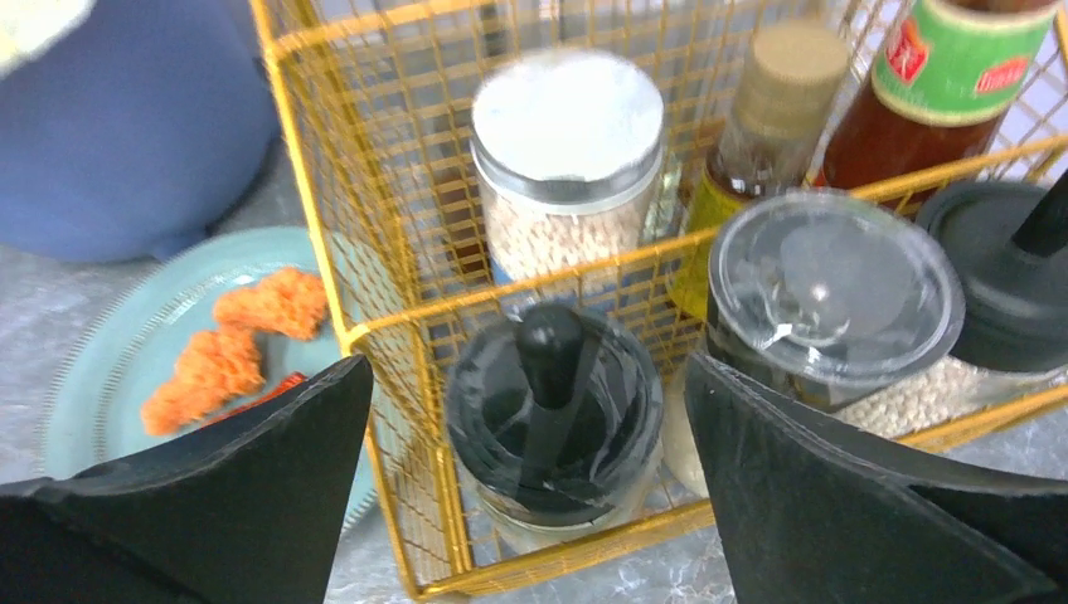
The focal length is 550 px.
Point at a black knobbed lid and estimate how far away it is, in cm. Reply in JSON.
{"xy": [995, 223], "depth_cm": 17.0}
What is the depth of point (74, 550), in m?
0.054
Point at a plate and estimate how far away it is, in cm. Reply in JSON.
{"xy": [120, 361], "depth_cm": 32.6}
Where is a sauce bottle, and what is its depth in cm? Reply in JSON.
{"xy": [940, 91], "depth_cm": 17.2}
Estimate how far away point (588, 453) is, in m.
0.144
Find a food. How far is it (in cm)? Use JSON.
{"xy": [280, 307], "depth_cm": 30.8}
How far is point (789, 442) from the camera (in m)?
0.089
